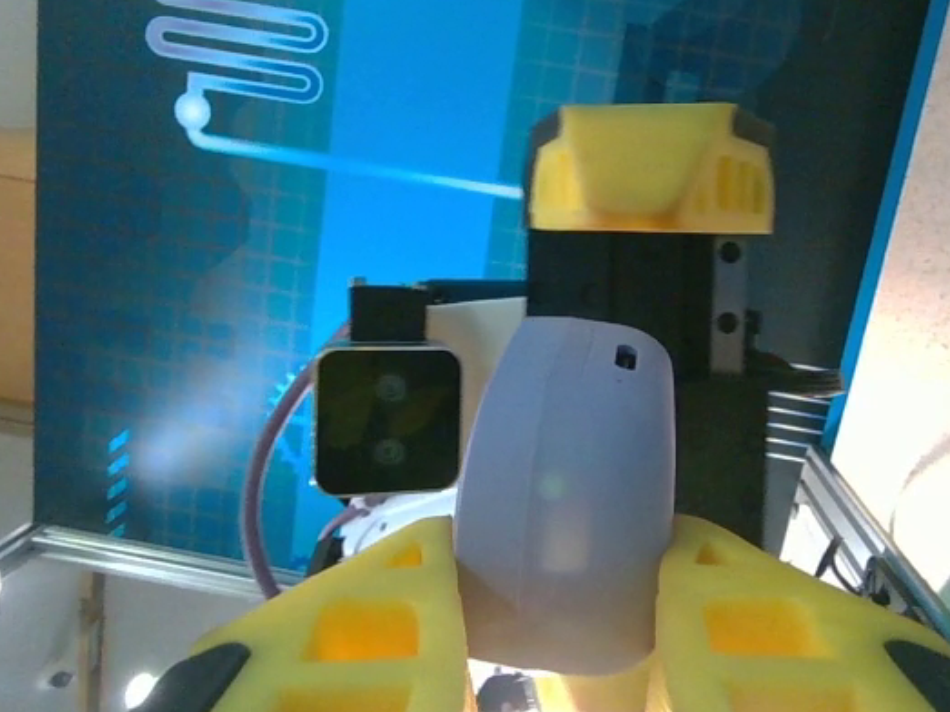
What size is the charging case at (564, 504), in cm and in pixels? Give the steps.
Real span ~ 4.5 cm
Edges: (543, 669), (589, 320)
Span in the image = sqrt((589 - 543)**2 + (669 - 320)**2) = 352 px
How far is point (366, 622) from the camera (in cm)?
7.1
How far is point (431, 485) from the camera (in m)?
0.200
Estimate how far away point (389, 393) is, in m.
0.196
